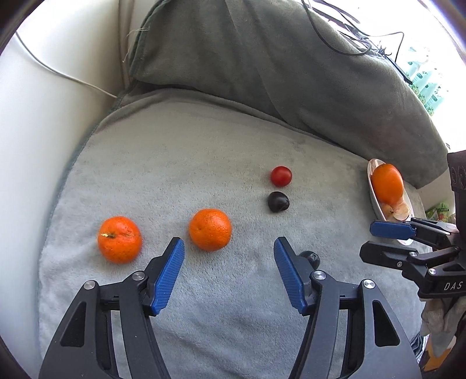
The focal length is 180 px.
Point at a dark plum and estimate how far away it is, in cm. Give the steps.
Position in the image: (278, 201)
Opposite edges: (274, 191), (282, 211)
Size in pixels = sqrt((282 - 274)^2 + (211 - 191)^2) = 22 px
Physical size ≈ 2.3 cm
Distance from the camera = focal length * physical size / size in pixels = 180 * 2.3 / 22 = 18.8 cm
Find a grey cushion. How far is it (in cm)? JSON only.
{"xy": [262, 58], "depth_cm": 18.2}
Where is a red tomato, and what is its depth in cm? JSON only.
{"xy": [281, 175], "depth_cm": 20.0}
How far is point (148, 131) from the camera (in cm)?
20.8
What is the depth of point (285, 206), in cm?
18.7
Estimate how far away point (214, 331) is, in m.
0.12
